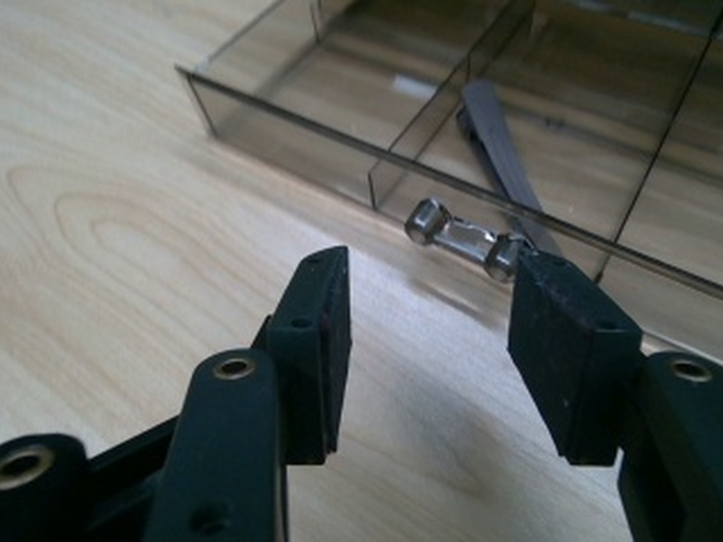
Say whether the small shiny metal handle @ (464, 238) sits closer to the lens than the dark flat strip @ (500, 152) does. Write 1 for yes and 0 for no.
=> 1
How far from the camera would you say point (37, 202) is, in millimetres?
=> 186 millimetres.
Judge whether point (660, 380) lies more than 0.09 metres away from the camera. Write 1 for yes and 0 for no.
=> 0
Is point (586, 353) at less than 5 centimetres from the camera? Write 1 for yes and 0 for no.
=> 0
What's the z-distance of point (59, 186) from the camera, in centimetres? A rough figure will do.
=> 19 centimetres.
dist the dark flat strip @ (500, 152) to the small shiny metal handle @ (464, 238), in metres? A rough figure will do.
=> 0.04 metres.
